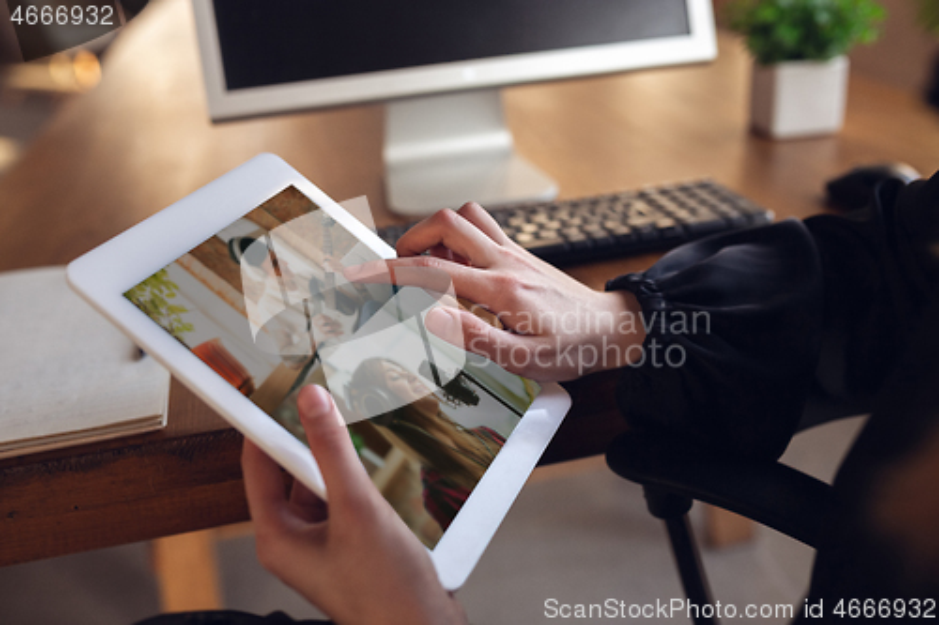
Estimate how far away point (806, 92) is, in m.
1.009
